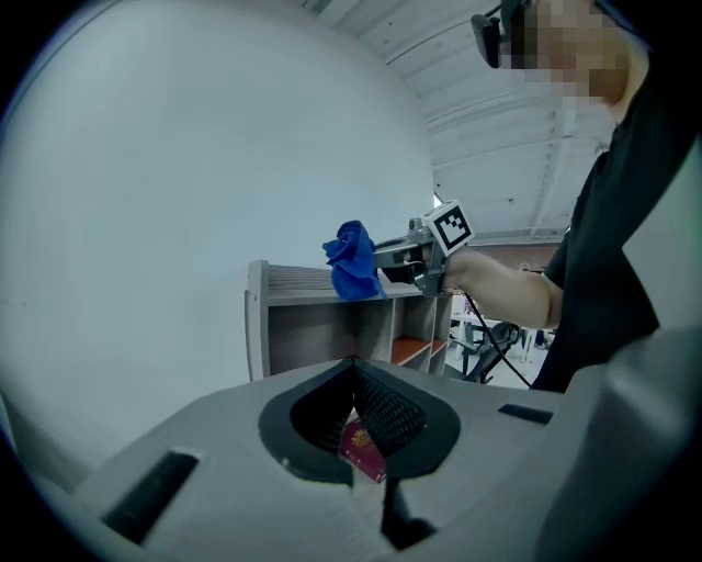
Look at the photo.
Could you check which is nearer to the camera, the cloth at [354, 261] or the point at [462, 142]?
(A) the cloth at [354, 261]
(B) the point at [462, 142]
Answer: A
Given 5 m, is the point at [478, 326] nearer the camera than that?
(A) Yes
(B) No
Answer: A
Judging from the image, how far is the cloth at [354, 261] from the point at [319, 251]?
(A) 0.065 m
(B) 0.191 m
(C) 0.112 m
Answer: B
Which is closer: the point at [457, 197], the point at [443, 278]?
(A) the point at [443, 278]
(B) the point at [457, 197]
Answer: A
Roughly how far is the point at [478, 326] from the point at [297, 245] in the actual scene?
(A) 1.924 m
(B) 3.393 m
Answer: B
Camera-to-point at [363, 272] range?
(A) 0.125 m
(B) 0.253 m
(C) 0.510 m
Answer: B
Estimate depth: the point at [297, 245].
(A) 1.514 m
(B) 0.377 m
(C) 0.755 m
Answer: B
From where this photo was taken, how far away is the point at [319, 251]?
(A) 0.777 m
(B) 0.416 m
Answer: B
